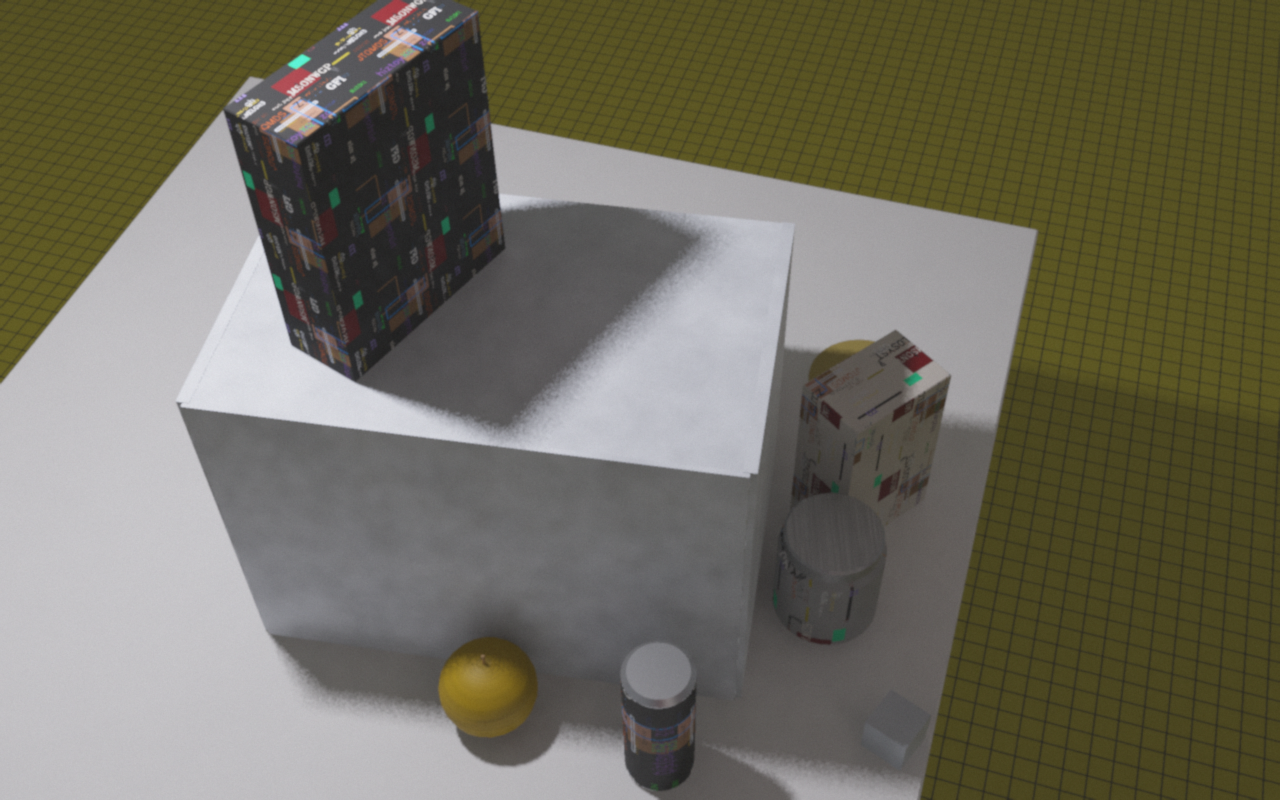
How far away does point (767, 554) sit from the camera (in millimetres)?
1227

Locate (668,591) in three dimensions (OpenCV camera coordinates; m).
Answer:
(0.020, 0.137, 1.036)

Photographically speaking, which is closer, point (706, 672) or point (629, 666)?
point (629, 666)

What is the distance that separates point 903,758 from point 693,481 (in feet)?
1.002

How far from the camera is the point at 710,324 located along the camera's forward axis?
1.011m

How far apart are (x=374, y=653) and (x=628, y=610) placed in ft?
0.777

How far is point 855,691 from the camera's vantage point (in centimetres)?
114.0

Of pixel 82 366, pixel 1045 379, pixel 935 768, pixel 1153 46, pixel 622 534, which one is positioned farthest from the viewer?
pixel 1153 46

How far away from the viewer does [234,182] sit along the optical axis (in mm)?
1555

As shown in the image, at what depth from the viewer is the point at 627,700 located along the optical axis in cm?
100.3

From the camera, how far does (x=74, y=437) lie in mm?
1324

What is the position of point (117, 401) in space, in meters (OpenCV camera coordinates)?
(-0.487, 0.001, 1.352)

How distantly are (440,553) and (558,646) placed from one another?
0.134m

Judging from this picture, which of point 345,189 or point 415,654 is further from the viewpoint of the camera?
point 415,654

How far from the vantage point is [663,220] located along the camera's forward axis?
1.082m

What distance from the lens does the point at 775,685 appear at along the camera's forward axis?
1.145 metres

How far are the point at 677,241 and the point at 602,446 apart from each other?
20.1 centimetres

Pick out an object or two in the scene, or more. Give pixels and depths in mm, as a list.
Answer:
- jar (829,568): 1095 mm
